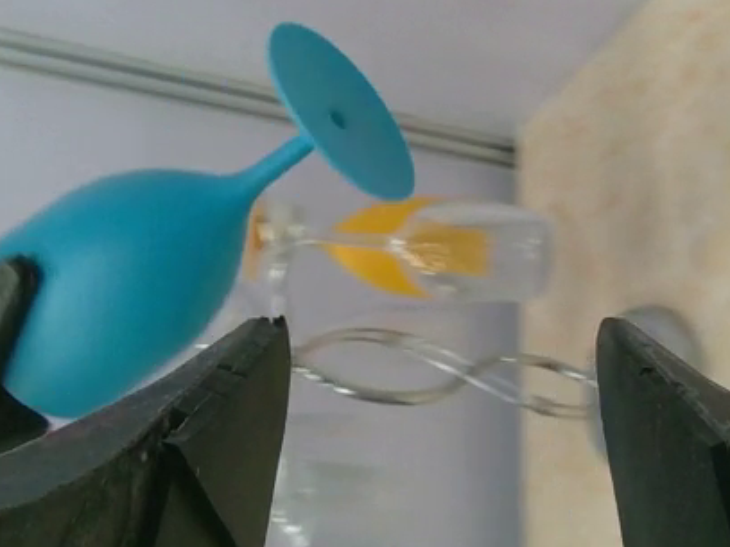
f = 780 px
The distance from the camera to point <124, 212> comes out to 11.8in.
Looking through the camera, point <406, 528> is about 33.6in away.
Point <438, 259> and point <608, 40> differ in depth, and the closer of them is point <438, 259>.
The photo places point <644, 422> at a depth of 4.3in.
